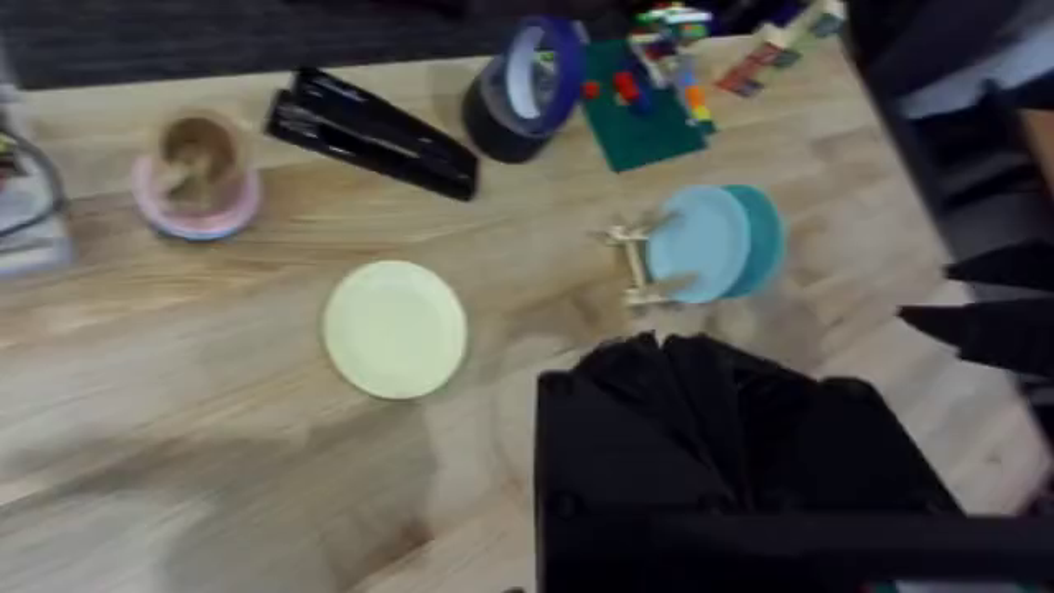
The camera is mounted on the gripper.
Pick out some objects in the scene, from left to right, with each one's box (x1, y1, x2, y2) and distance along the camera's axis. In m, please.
pink bowl: [132, 156, 262, 240]; 0.448 m
brown cup: [152, 109, 249, 216]; 0.397 m
black stapler: [265, 68, 478, 201]; 0.473 m
cream plate: [323, 260, 468, 399]; 0.483 m
tape roll: [463, 16, 585, 163]; 0.556 m
light blue plate: [646, 186, 751, 303]; 0.567 m
light blue plate: [723, 184, 786, 298]; 0.573 m

